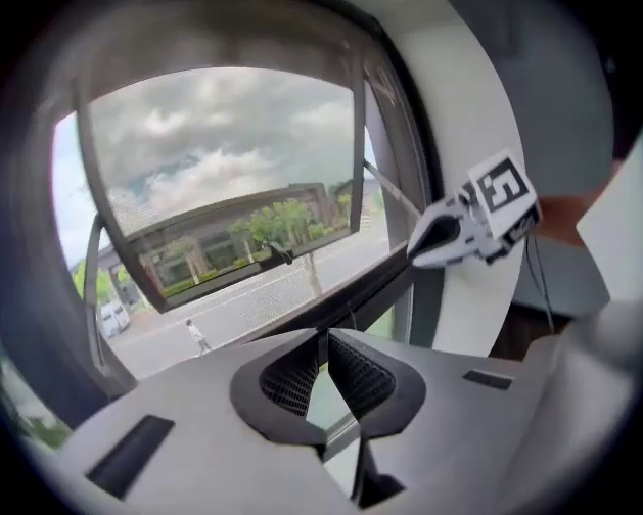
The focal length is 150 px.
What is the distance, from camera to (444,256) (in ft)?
0.60

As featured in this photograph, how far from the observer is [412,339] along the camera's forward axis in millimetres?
743

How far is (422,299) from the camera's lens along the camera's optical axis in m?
0.62

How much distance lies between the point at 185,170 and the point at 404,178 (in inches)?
25.73

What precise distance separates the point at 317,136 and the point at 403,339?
43.00 inches

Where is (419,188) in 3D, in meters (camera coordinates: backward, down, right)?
(-0.430, -0.225, 0.320)

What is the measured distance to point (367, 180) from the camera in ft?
1.90

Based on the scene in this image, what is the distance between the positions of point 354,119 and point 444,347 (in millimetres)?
1052

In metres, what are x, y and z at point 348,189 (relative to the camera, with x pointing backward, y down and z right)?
(-0.577, -0.270, 0.105)

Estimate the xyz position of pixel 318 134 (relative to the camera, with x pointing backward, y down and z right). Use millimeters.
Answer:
(-413, -392, -9)

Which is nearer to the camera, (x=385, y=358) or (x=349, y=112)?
(x=385, y=358)

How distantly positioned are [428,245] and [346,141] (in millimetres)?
487

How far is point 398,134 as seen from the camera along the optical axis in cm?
38.7

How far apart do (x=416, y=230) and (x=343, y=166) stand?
42.6 centimetres

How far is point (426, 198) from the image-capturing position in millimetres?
429

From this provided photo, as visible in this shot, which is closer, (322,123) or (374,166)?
(322,123)

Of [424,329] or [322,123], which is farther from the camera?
[424,329]

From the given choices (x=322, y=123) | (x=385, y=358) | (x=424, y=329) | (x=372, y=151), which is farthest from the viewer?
(x=424, y=329)

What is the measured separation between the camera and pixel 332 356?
0.10 metres

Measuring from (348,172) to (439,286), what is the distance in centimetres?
57.9

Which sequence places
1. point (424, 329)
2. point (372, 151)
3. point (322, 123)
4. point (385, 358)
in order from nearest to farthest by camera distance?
point (385, 358) → point (322, 123) → point (372, 151) → point (424, 329)

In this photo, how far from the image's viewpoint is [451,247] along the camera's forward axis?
0.17 meters

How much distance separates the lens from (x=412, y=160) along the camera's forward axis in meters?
0.39
